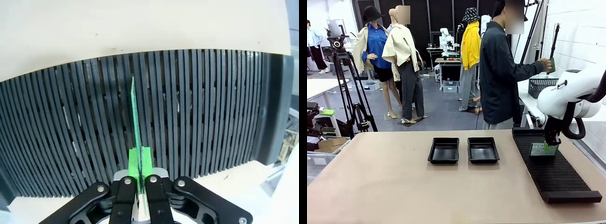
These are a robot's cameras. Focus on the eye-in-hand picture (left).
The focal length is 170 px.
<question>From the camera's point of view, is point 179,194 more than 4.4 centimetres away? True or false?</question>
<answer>true</answer>
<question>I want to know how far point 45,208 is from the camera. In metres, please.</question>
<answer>0.232 metres</answer>
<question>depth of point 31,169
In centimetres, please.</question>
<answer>18.7 centimetres</answer>
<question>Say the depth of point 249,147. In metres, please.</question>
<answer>0.233 metres</answer>
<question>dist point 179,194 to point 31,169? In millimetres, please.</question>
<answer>208 millimetres</answer>
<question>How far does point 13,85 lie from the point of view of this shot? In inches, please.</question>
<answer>5.7 inches</answer>
